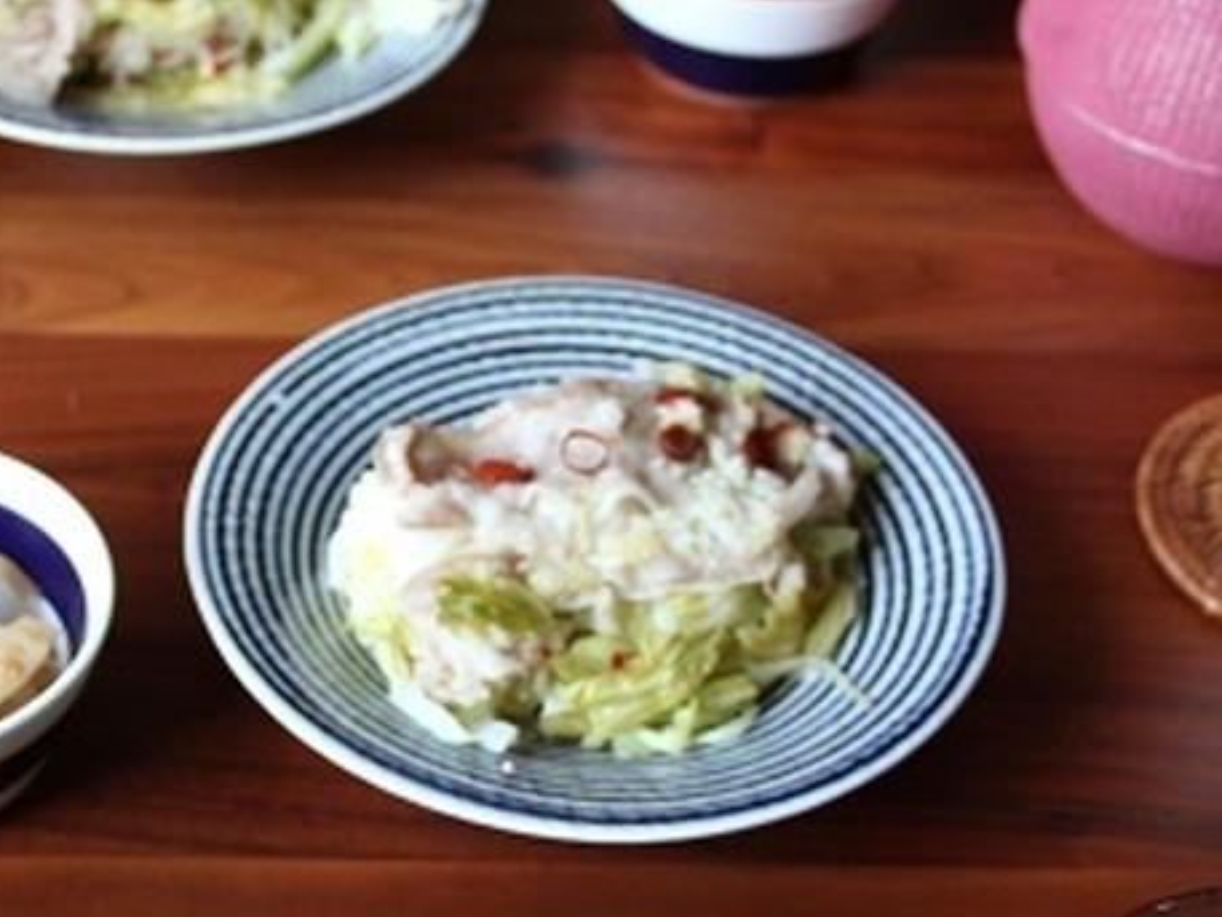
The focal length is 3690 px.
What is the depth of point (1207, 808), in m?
0.853
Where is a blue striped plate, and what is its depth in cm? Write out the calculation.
Pixel: (522, 348)
Edge pixels: (193, 493), (996, 621)
Span in the image = √((996 - 193)² + (621 - 493)²) = 813 px
True span ≈ 19.2 cm
Distance from the camera = focal length · true span / span in the image = 3690 · 19.2 / 813 = 87.1 cm
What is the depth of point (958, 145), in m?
1.050
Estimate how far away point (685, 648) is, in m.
0.853
